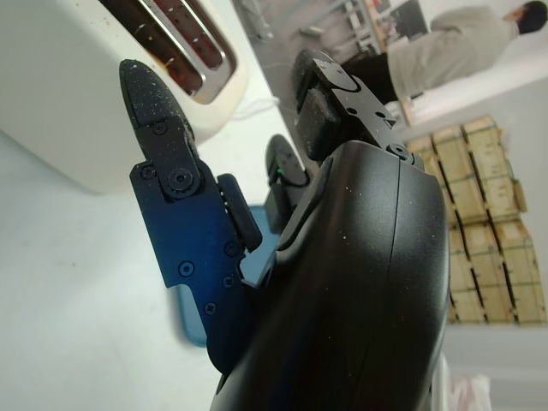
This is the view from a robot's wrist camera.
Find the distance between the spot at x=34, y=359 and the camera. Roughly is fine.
Approximately 19 centimeters.
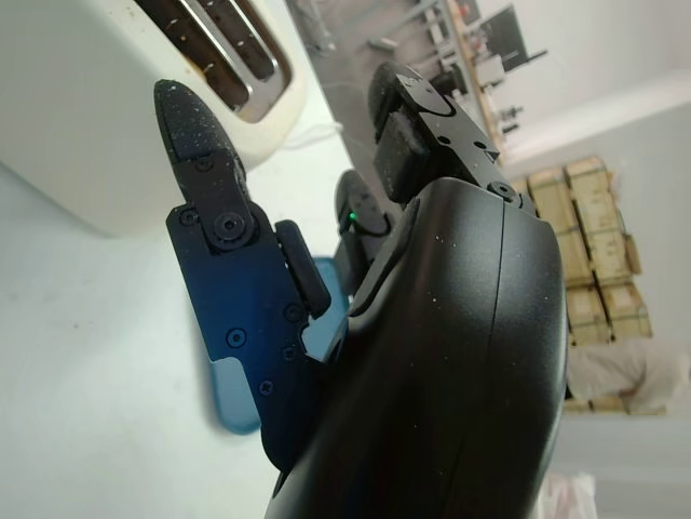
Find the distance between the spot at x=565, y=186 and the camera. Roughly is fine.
Approximately 246 centimeters.
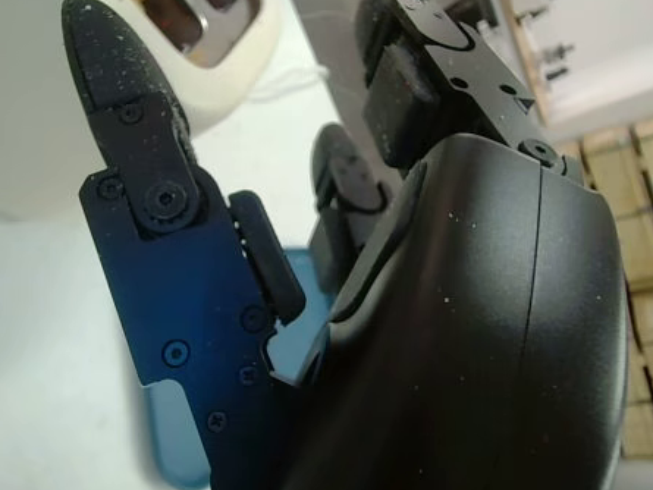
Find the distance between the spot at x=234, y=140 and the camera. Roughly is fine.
Approximately 43 centimeters.
